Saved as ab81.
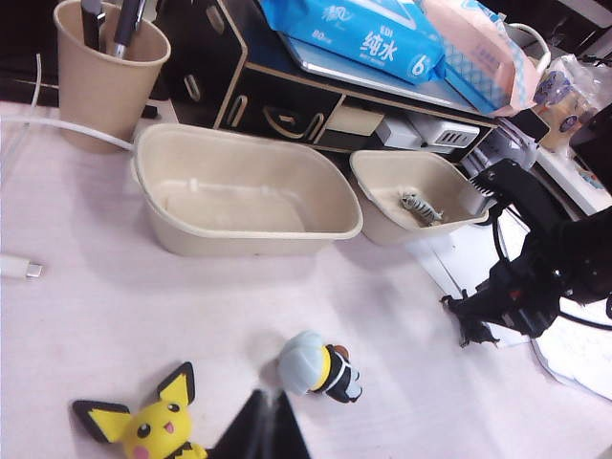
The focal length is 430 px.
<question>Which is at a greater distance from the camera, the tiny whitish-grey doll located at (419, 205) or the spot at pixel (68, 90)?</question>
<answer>tiny whitish-grey doll located at (419, 205)</answer>
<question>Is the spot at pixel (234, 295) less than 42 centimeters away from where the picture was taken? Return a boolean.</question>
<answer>True</answer>
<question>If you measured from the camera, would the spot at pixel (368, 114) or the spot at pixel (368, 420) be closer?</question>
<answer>spot at pixel (368, 420)</answer>
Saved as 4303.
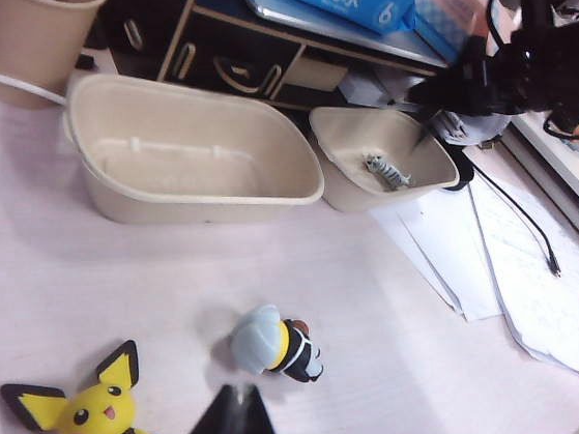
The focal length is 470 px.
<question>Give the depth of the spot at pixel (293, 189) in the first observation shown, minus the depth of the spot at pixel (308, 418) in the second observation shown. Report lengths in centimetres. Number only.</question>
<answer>13.1</answer>
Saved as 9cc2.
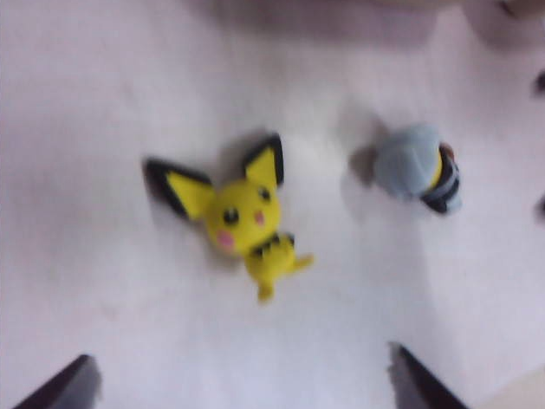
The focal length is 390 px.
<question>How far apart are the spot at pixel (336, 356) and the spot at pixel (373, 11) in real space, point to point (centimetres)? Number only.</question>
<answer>20.3</answer>
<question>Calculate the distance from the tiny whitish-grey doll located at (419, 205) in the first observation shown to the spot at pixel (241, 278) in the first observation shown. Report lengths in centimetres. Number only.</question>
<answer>25.3</answer>
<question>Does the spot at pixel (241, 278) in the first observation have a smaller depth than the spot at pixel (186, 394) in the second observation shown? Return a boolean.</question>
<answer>False</answer>
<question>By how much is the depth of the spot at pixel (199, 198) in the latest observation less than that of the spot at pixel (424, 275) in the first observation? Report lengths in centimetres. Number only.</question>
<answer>28.2</answer>
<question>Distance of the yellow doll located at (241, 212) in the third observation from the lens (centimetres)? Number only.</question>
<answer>16.0</answer>
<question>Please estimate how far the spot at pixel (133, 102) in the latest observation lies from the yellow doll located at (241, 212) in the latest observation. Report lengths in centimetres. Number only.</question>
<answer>7.0</answer>
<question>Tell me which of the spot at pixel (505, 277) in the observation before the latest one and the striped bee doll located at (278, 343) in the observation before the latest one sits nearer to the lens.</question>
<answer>striped bee doll located at (278, 343) in the observation before the latest one</answer>
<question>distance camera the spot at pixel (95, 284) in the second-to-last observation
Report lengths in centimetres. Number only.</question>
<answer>27.8</answer>
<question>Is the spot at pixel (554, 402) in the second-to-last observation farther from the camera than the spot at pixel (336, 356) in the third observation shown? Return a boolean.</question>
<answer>True</answer>
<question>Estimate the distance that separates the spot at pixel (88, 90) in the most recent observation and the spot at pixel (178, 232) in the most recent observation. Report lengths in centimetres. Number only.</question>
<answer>7.1</answer>
